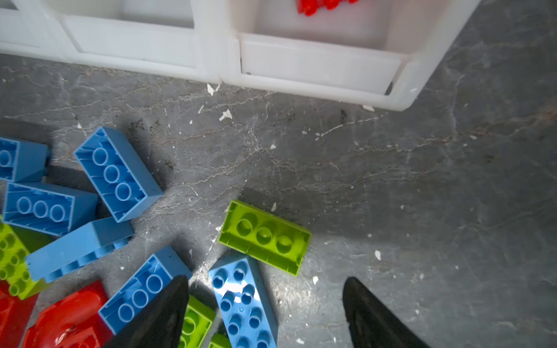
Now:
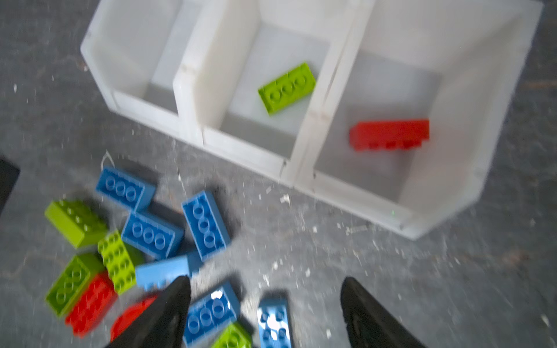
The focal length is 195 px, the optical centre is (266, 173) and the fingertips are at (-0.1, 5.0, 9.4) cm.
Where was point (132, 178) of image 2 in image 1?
[3, 138]
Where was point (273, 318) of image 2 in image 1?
[232, 278]
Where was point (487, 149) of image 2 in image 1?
out of view
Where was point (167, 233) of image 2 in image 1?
[64, 199]
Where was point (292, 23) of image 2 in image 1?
out of view
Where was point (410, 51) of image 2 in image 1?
out of view
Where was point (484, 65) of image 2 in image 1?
out of view
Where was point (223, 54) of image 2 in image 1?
out of view
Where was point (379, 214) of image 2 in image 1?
[354, 80]
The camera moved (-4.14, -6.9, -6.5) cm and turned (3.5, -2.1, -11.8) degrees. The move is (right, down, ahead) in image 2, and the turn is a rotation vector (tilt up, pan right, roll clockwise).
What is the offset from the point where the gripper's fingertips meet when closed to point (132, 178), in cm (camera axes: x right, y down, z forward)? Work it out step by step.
Same point in image 1: (3, 138)
Lens distortion: small
Corrected for the turn = (3, 138) rotated by (-3.5, 2.1, 11.8) degrees = (37, 103)
Disparity in x = 37 − 132 = -95 px
Pixels from centre = 37 − 266 = -229 px
Depth = (focal length × move right − pixels from centre × move ahead) ÷ disparity = (195 × (-4.14) − (-229) × (-6.5)) ÷ (-95) = (-807.3 − 1488.5) ÷ (-95) = -2295.8 ÷ (-95) = 24.2 cm
Right of the camera = (x − centre x) × depth ÷ focal length = (132 − 266) × 24.2 ÷ 195 = -16.6 cm
Down from the camera = (y − centre y) × depth ÷ focal length = (178 − 173) × 24.2 ÷ 195 = 0.6 cm
Offset = (right, down, depth) − fingertips = (-16.6, 0.6, 24.2) − (-0.1, 5.0, 9.4) = (-16.5, -4.4, 14.8) cm
Between the fingers? no
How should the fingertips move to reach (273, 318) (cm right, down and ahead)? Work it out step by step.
Same point in image 1: (232, 278)
Lens distortion: small
Corrected for the turn = (232, 278) rotated by (-3.5, 2.1, 11.8) degrees = (216, 284)
Disparity in x = 216 − 273 = -57 px
Pixels from centre = 216 − 266 = -50 px
Depth = (focal length × move right − pixels from centre × move ahead) ÷ disparity = (195 × (-4.14) − (-50) × (-6.5)) ÷ (-57) = (-807.3 − 325) ÷ (-57) = -1132.3 ÷ (-57) = 19.9 cm
Right of the camera ≈ 0.8 cm
Down from the camera ≈ 13.9 cm
Offset = (right, down, depth) − fingertips = (0.8, 13.9, 19.9) − (-0.1, 5.0, 9.4) = (0.9, 8.9, 10.5) cm
Between the fingers? no
